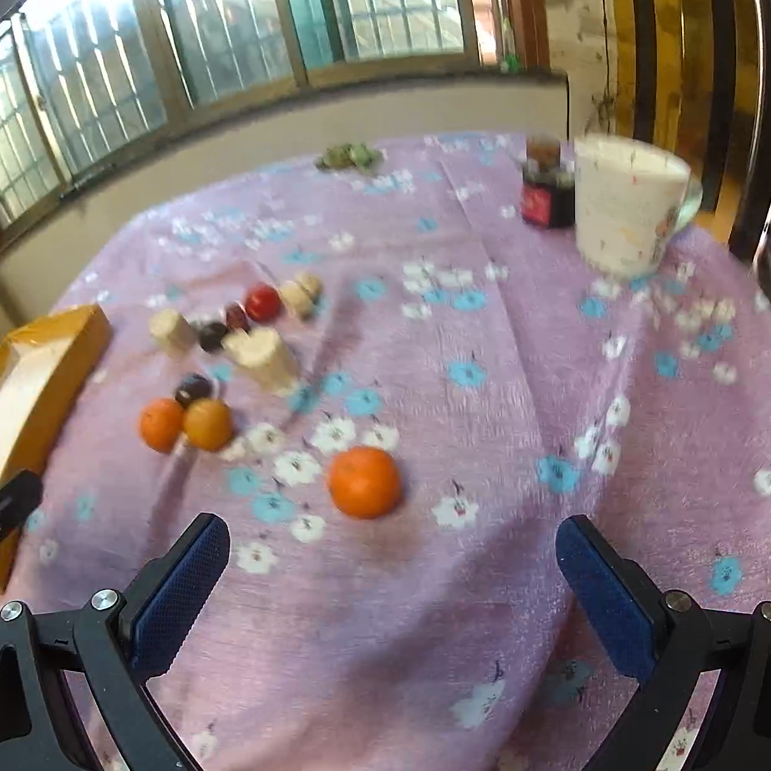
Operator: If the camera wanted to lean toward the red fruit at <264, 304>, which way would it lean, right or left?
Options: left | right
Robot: left
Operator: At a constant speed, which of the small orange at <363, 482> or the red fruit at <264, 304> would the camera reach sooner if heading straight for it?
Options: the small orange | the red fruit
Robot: the small orange
